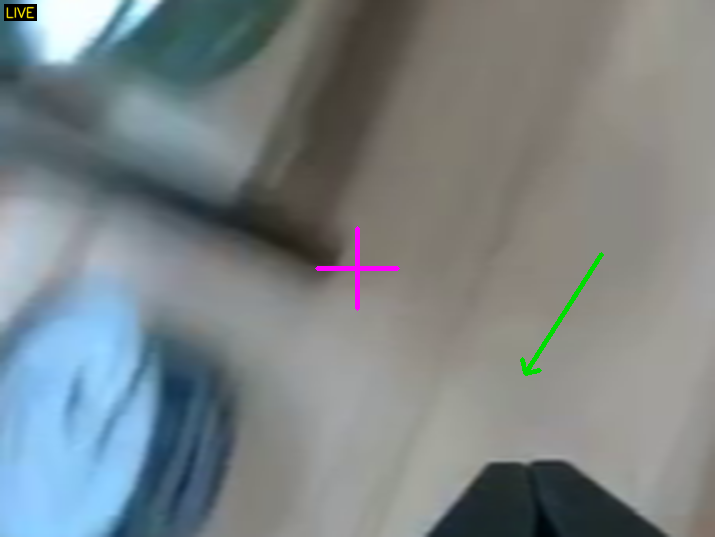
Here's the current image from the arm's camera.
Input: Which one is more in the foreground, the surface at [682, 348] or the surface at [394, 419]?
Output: surface at [682, 348]
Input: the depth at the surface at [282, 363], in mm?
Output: 306
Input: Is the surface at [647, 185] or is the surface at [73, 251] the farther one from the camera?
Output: surface at [73, 251]
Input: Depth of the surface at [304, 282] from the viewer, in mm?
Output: 310
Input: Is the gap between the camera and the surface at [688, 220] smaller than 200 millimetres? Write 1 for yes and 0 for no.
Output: 0
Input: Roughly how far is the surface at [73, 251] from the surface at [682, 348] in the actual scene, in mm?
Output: 230
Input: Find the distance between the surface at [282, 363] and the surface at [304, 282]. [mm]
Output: 25
